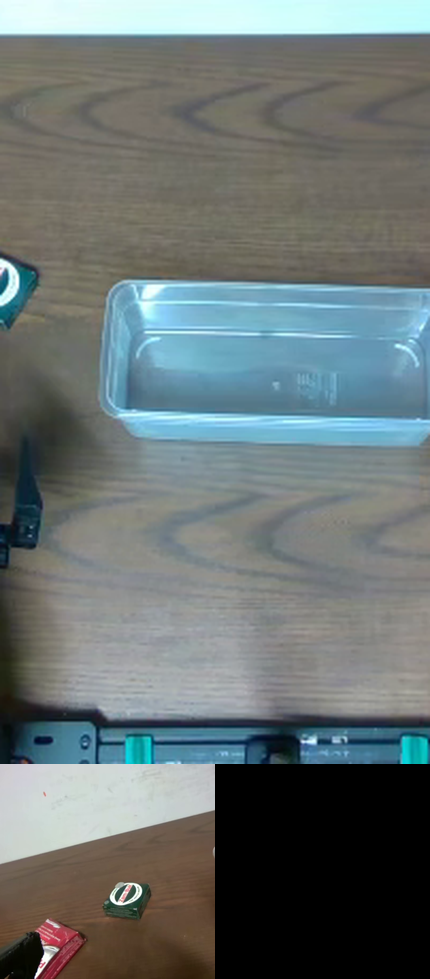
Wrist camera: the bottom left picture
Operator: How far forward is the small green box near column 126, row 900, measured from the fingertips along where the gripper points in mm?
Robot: Around 191 millimetres
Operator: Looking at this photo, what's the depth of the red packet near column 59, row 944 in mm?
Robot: Around 265 millimetres
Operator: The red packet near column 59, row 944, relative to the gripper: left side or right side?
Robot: Left
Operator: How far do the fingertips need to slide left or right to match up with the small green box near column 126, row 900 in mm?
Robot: 3 millimetres to the left
